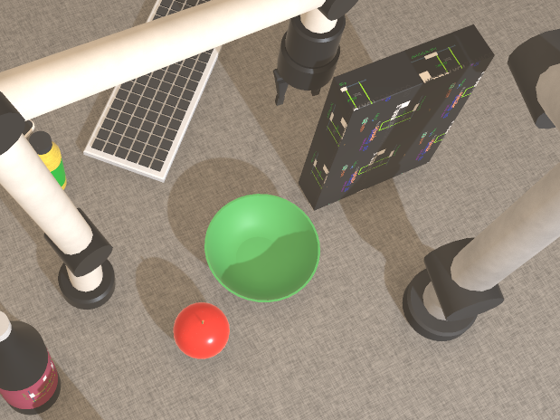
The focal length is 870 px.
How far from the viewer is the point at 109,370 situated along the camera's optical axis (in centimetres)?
120.0

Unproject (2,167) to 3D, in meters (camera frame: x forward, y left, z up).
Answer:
(0.778, 0.249, 0.039)

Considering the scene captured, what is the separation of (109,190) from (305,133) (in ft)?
1.05

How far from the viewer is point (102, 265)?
122.3 cm

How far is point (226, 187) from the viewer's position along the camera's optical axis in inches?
52.54

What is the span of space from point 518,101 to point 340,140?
1.535ft

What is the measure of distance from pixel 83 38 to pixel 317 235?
0.51 meters

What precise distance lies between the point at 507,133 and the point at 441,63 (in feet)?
1.23

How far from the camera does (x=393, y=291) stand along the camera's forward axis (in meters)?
1.30

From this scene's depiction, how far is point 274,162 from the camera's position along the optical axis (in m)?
1.36

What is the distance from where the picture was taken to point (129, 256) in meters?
1.27

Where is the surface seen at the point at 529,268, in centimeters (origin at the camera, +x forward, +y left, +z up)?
(134.4, -38.0, -8.9)

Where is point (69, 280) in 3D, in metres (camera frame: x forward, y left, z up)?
(1.208, 0.293, -0.098)

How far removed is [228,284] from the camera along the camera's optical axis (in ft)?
4.07

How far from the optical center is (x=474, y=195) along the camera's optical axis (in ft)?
4.54

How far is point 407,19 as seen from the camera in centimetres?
150.6

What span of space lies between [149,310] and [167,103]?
33.2cm
